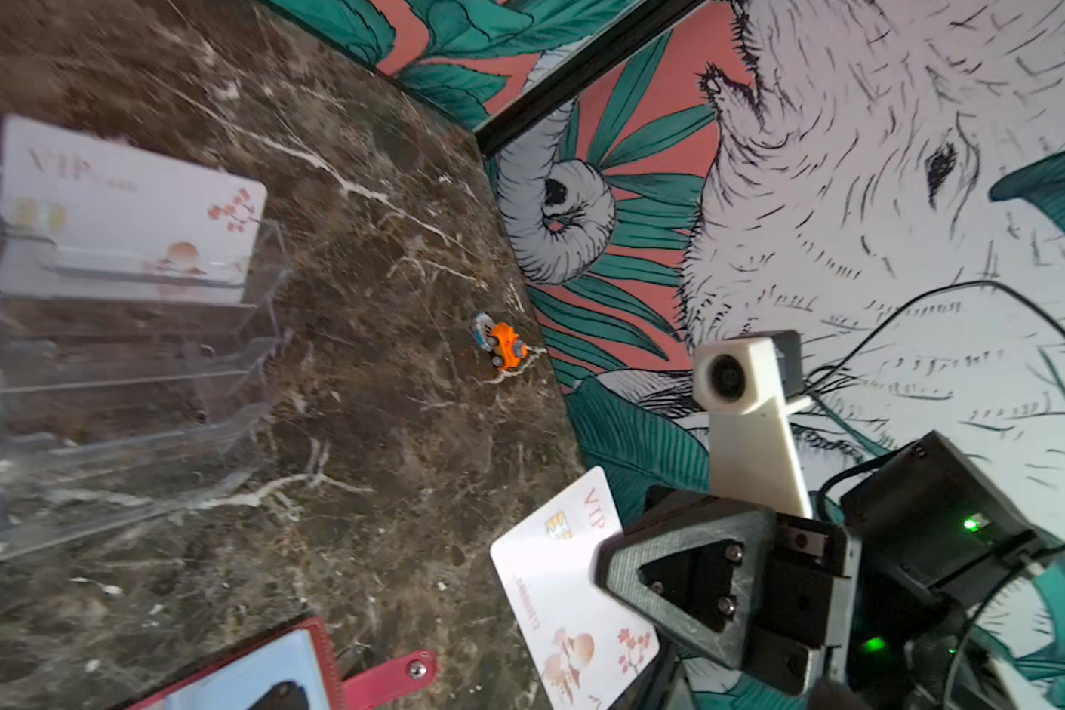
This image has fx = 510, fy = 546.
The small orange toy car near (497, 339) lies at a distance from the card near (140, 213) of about 36.6 centimetres.
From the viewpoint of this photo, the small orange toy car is 54.6 centimetres away.
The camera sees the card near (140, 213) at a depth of 19.4 centimetres.
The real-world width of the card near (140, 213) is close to 5.5 centimetres.
